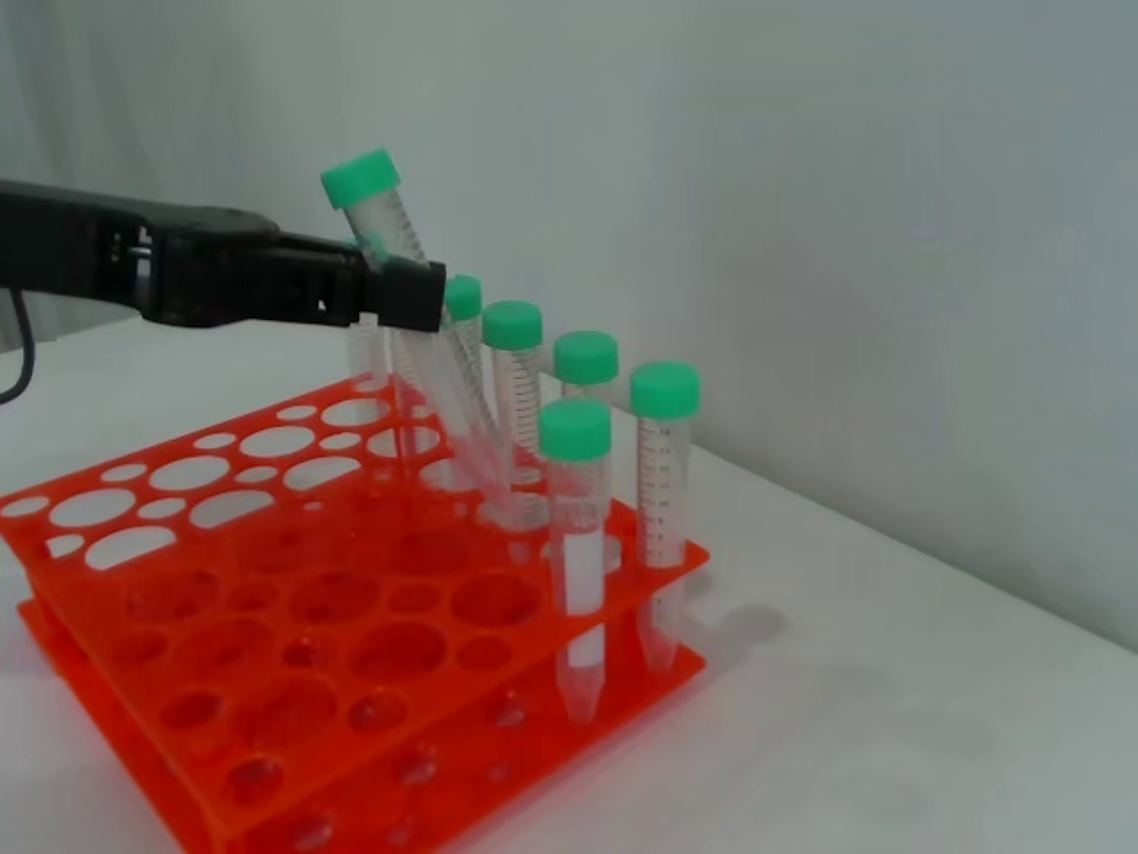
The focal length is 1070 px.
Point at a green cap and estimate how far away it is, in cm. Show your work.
Position in the image: (575, 426)
Edge pixels: (539, 430), (610, 430)
Size in pixels = 610 − 539 = 71 px
Real size ≈ 2.0 cm
Distance from the camera = focal length × real size ÷ size in pixels = 1070 × 2.0 ÷ 71 = 30.1 cm
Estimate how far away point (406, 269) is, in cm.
30.8
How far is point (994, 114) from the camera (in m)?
0.369
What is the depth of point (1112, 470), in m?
0.381
